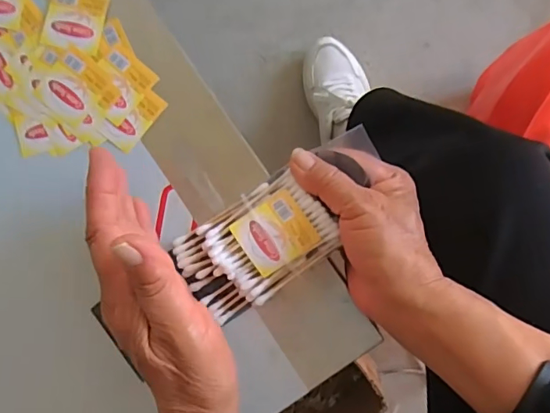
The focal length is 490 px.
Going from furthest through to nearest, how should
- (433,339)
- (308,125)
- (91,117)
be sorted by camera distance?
(308,125), (91,117), (433,339)

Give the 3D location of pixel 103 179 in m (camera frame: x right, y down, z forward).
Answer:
(-0.091, -0.014, 0.261)

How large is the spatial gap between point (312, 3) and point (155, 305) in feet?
2.228

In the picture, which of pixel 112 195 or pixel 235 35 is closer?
pixel 112 195

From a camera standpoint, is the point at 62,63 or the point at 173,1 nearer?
the point at 62,63

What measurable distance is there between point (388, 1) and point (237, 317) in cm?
64.8

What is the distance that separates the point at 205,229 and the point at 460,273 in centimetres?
15.7

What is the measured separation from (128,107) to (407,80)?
558mm

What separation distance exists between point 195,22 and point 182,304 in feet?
2.238

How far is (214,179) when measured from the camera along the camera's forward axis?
12.52 inches

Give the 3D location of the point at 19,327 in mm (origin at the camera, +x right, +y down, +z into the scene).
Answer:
(-191, 90, 369)

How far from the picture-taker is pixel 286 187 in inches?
12.09

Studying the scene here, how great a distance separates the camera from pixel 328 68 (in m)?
0.714

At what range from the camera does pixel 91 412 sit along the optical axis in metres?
0.405

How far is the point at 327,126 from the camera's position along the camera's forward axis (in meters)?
0.683

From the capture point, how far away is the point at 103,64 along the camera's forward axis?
0.327 m

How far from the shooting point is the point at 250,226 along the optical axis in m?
0.302

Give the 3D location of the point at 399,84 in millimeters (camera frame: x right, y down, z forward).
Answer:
(198, -193, 770)

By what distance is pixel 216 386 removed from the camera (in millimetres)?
238

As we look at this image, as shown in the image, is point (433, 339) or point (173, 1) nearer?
point (433, 339)

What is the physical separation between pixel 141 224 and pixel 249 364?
0.113 metres

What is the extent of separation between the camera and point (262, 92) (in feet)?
2.582

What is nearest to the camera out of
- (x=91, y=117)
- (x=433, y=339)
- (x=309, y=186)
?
(x=433, y=339)
